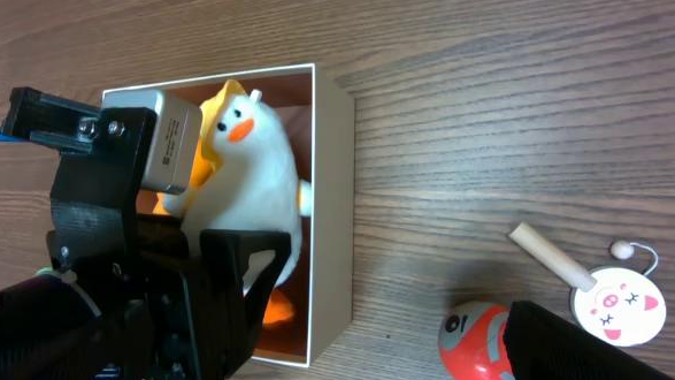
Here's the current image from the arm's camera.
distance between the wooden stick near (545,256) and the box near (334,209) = 5.8 inches
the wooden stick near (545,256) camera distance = 10.1 inches
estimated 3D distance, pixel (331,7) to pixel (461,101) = 5.7 inches
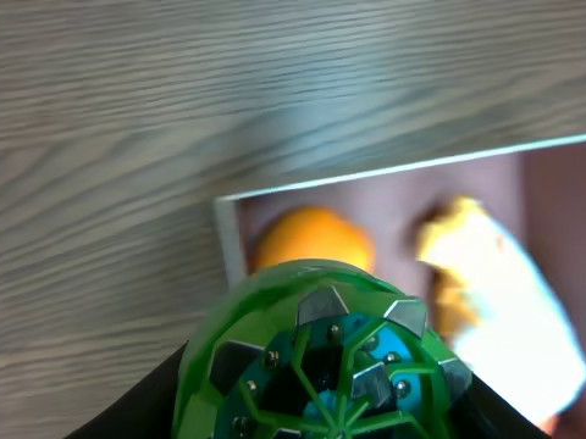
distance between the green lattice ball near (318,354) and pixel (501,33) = 10.5 inches
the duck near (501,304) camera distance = 8.4 inches
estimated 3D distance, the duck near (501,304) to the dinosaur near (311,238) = 4.4 inches
